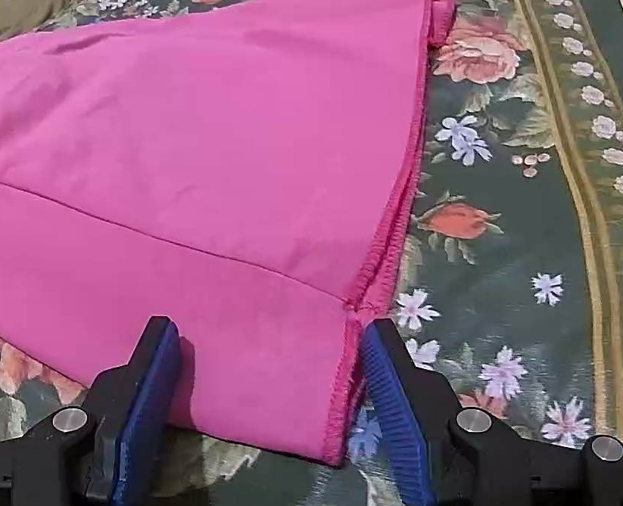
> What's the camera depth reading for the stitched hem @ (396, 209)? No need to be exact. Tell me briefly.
From the lens, the stitched hem @ (396, 209) is about 6 inches away.
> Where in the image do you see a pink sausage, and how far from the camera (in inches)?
I'd need a view that shows the pink sausage, and this one doesn't.
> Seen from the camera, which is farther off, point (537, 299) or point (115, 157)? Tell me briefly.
As for point (537, 299) and point (115, 157), the farther away is point (115, 157).
